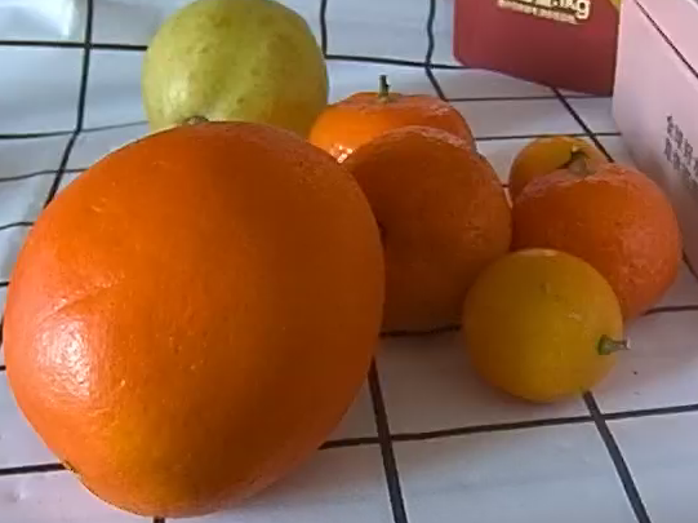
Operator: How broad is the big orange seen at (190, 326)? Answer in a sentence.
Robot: For the big orange seen at (190, 326), the width is 74 millimeters.
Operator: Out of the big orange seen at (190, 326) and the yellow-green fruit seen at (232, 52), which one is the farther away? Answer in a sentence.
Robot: In terms of distance to the camera, between the big orange seen at (190, 326) and the yellow-green fruit seen at (232, 52) the larger belongs to the yellow-green fruit.
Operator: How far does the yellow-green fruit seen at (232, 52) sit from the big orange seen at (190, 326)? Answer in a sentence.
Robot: Measured in 3D, the distance from the big orange seen at (190, 326) to the yellow-green fruit seen at (232, 52) is 147 millimeters.
